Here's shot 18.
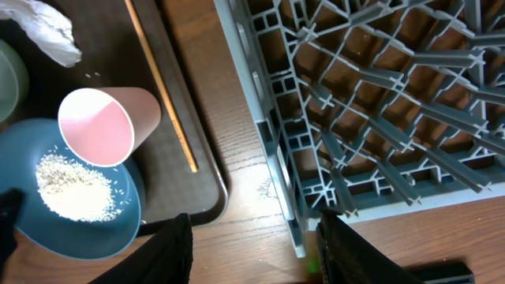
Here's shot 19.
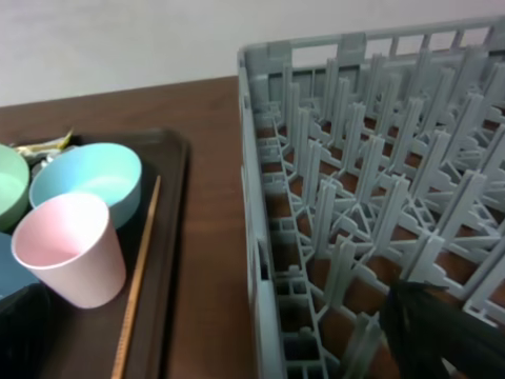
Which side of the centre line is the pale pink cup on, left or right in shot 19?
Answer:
Left.
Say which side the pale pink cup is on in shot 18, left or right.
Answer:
Left.
